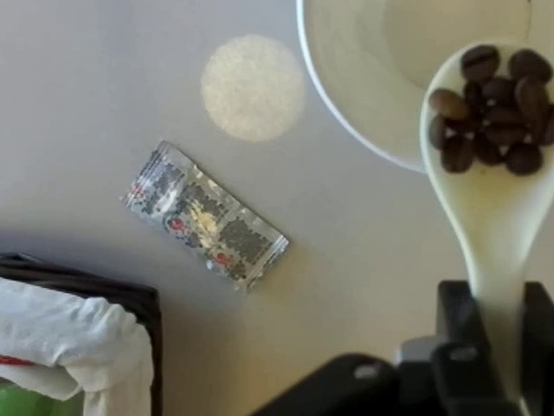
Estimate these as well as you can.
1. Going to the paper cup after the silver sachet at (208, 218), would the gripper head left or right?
right
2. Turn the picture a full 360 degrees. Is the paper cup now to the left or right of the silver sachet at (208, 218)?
right
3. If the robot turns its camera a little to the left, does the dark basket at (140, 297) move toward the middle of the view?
yes
